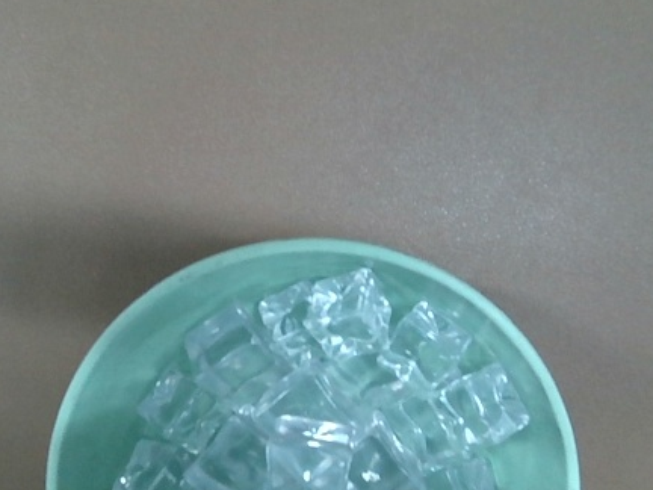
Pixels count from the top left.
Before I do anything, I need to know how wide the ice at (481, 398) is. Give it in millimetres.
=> 18 millimetres
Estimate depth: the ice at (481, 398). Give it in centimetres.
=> 16.1 centimetres
